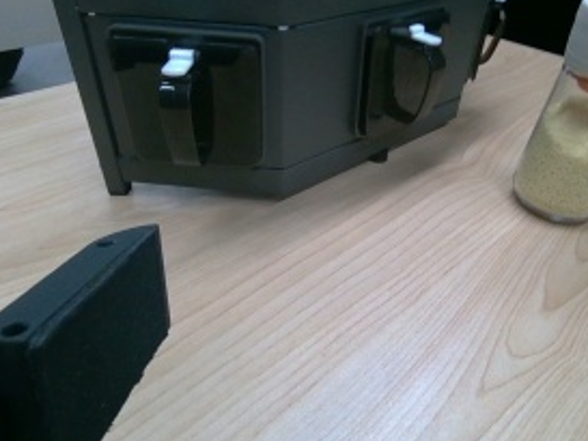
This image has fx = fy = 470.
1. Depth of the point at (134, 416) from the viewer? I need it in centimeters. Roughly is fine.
It's about 19 cm away.
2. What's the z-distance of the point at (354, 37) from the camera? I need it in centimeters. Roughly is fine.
It's about 28 cm away.
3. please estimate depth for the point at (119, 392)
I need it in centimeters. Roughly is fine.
8 cm from the camera.
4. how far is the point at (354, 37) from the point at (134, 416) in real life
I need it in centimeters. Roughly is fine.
My estimate is 23 cm.
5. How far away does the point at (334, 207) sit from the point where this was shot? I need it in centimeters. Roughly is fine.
31 cm.
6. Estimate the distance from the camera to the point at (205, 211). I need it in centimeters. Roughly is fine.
About 30 cm.
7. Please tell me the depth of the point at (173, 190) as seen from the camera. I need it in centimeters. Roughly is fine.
Roughly 32 cm.
